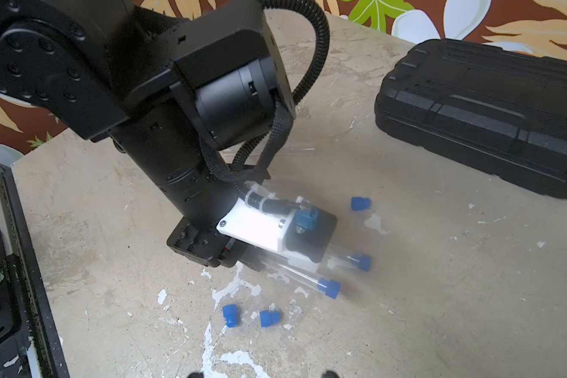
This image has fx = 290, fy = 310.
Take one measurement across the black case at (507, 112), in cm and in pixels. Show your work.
Actual size ≈ 14.4 cm
Edges: (492, 174), (522, 54)
Size in pixels = √((522 − 492)² + (174 − 54)²) = 124 px
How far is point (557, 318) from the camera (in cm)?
26.5
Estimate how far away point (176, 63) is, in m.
0.16
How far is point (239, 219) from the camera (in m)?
0.24
